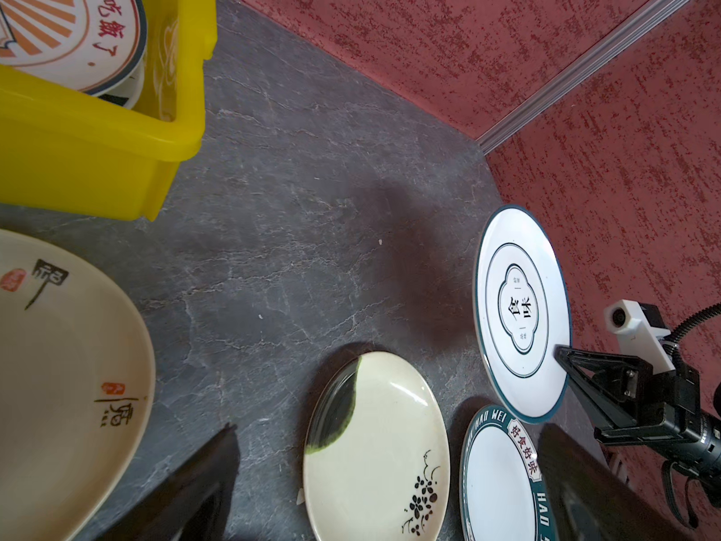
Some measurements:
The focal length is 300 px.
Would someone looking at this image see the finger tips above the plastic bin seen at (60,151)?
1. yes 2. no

2

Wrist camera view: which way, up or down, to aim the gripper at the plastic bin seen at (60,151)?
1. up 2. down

1

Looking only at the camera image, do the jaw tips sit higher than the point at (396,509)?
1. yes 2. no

1

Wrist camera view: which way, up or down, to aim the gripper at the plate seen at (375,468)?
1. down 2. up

1

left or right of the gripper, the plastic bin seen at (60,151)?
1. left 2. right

1

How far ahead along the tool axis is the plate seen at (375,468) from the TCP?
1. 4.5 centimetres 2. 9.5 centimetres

2

